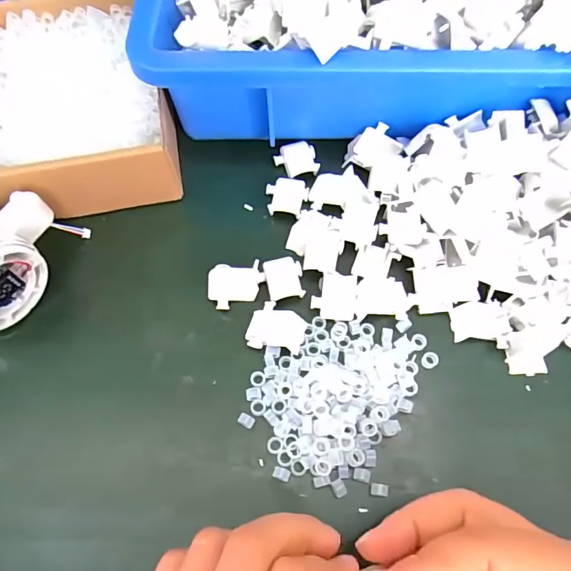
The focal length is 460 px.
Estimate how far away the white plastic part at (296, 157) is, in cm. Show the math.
Edges: (274, 163), (319, 163)
Real size ≈ 3.3 cm
Size in the image = 319 − 274 = 45 px
Distance = focal length × real size / size in the image = 460 × 3.3 / 45 = 33.7 cm
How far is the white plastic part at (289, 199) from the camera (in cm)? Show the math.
Edges: (265, 193), (308, 193)
Real size ≈ 2.9 cm
Size in the image = 308 − 265 = 43 px
Distance = focal length × real size / size in the image = 460 × 2.9 / 43 = 31.0 cm
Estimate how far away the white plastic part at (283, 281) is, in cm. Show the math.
Edges: (280, 258), (286, 298)
Real size ≈ 2.6 cm
Size in the image = √((286 − 280)² + (298 − 258)²) = 40 px
Distance = focal length × real size / size in the image = 460 × 2.6 / 40 = 29.9 cm
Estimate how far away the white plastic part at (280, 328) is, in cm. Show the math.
Edges: (250, 320), (303, 341)
Real size ≈ 3.4 cm
Size in the image = √((303 − 250)² + (341 − 320)²) = 57 px
Distance = focal length × real size / size in the image = 460 × 3.4 / 57 = 27.4 cm
